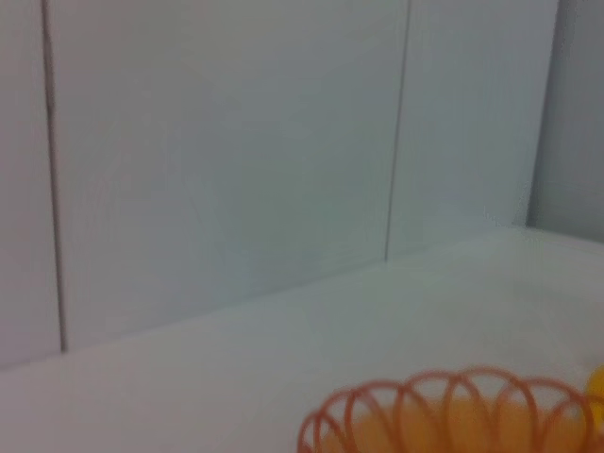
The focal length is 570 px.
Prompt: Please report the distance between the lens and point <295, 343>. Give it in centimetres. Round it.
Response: 47

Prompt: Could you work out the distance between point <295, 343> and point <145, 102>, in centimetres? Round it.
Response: 22

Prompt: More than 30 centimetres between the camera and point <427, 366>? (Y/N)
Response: Y

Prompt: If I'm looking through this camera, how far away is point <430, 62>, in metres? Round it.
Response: 0.66

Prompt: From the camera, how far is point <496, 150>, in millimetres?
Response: 809

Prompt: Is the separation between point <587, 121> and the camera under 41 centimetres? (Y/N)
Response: N

